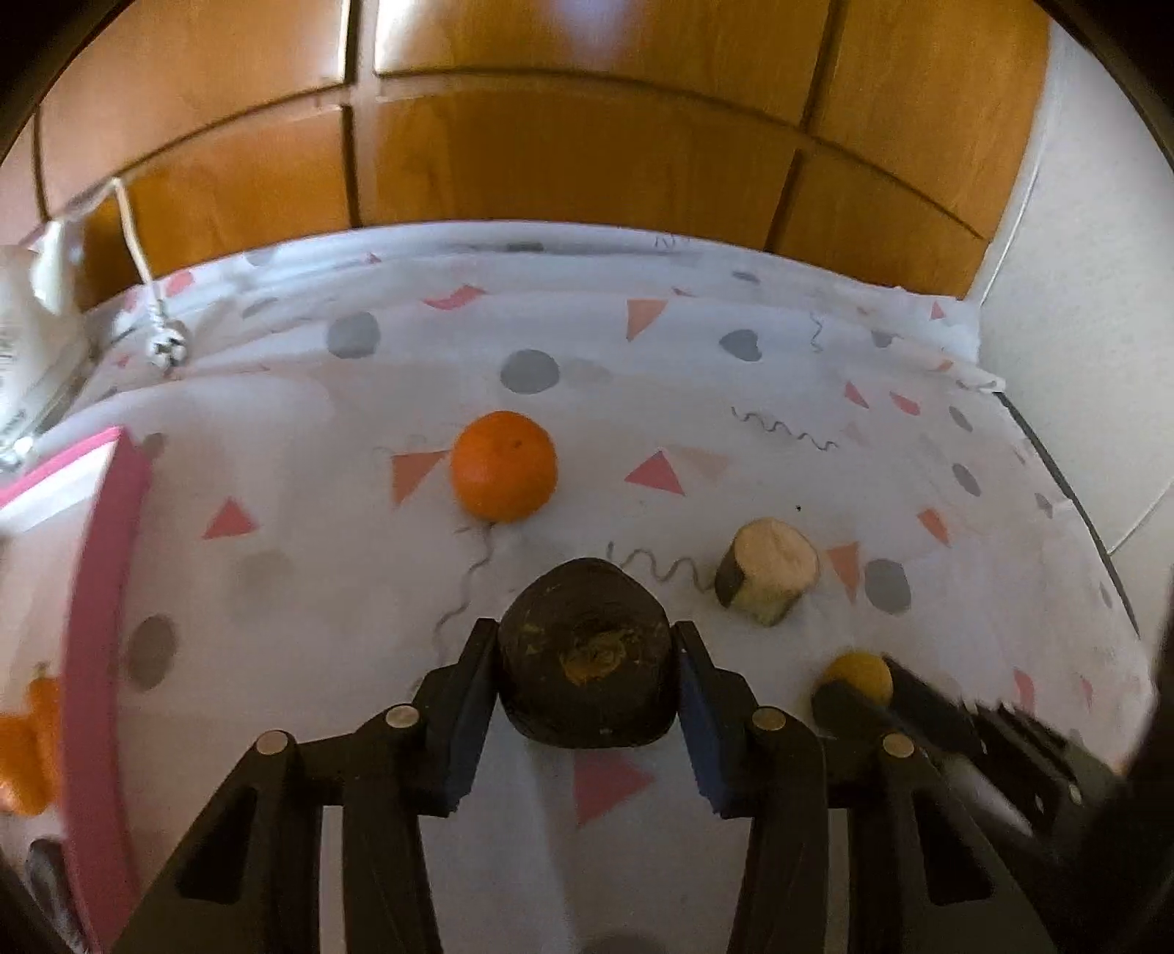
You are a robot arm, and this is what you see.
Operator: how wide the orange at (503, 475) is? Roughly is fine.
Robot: 37 millimeters
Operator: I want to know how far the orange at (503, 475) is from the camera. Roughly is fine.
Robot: 145 millimeters
